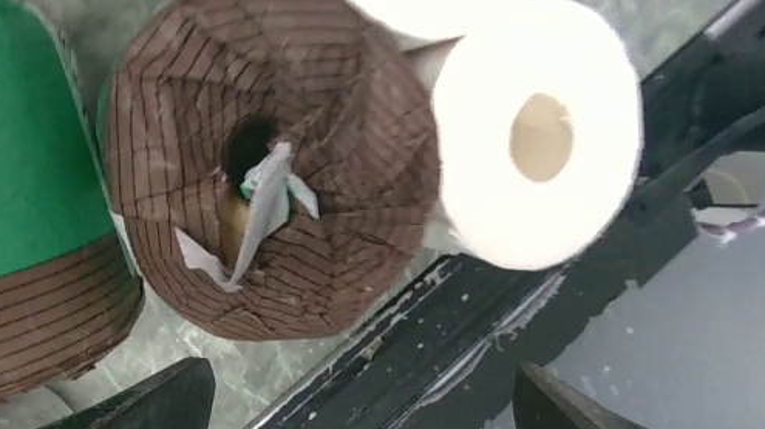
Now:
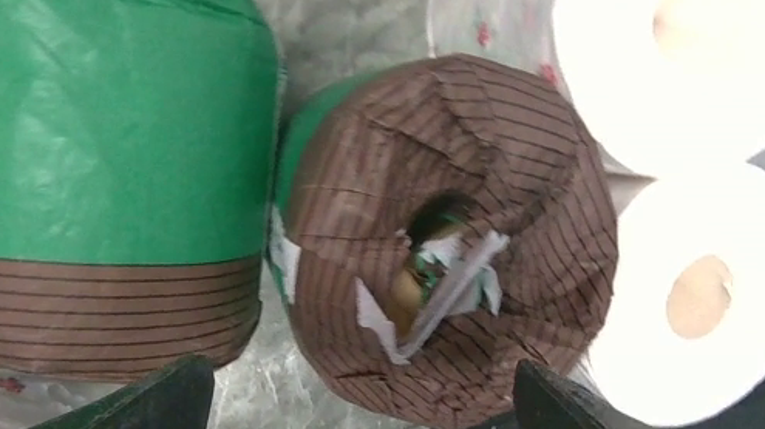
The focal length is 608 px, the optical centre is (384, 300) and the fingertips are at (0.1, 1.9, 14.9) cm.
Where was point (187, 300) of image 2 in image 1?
[47, 298]
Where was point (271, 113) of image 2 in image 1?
[68, 96]
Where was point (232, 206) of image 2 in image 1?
[56, 197]
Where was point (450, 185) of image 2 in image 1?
[248, 111]
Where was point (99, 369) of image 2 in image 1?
out of view
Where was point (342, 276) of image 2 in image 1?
[162, 230]
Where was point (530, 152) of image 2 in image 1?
[312, 53]
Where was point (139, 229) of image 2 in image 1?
out of view
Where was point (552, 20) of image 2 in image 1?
out of view
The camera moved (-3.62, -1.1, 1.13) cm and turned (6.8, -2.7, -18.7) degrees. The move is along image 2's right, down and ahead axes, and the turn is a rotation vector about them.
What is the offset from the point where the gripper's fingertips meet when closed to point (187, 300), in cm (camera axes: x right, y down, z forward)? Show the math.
Match in image 1: (47, 298)
Lens distortion: small
Corrected for the turn = (47, 298) rotated by (-6.8, 2.7, 18.7) degrees = (91, 268)
Shift in x = 91 - 187 = -96 px
Pixels from centre = 91 - 384 = -293 px
Depth = (focal length · move right - pixels from centre · move ahead) / shift = (608 · (-3.62) - (-293) · 1.13) / (-96) = (-2200.96 - (-331.09)) / (-96) = -1869.87 / (-96) = 19.5 cm
Right of the camera = (x - centre x) · depth / focal length = (187 - 384) · 19.5 / 608 = -6.3 cm
Down from the camera = (y - centre y) · depth / focal length = (300 - 300) · 19.5 / 608 = 0.0 cm
From the fingertips = (right, down, depth) - fingertips = (-6.3, 0.0, 19.5) - (0.1, 1.9, 14.9) = (-6.4, -1.9, 4.6) cm
Would closing now pinch that exact spot? no
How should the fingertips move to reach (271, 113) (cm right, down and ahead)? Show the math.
Match in image 1: (68, 96)
Lens distortion: small
Corrected for the turn = (68, 96) rotated by (-6.8, 2.7, 18.7) degrees = (180, 96)
Shift in x = 180 - 271 = -91 px
Pixels from centre = 180 - 384 = -204 px
Depth = (focal length · move right - pixels from centre · move ahead) / shift = (608 · (-3.62) - (-204) · 1.13) / (-91) = (-2200.96 - (-230.52)) / (-91) = -1970.44 / (-91) = 21.7 cm
Right of the camera = (x - centre x) · depth / focal length = (271 - 384) · 21.7 / 608 = -4.0 cm
Down from the camera = (y - centre y) · depth / focal length = (113 - 300) · 21.7 / 608 = -6.7 cm
From the fingertips = (right, down, depth) - fingertips = (-4.0, -6.7, 21.7) - (0.1, 1.9, 14.9) = (-4.1, -8.6, 6.8) cm
Would closing now pinch that exact spot? no
